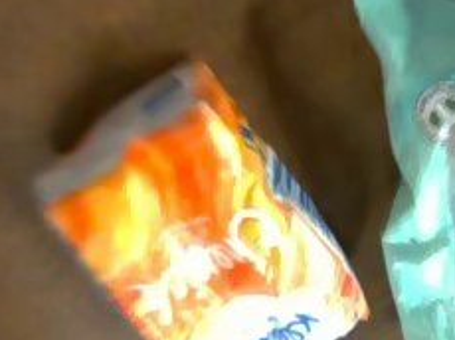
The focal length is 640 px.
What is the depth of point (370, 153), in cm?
16.9
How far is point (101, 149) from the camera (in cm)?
14.4
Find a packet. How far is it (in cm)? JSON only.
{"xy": [181, 210], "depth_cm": 14.1}
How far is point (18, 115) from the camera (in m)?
0.16
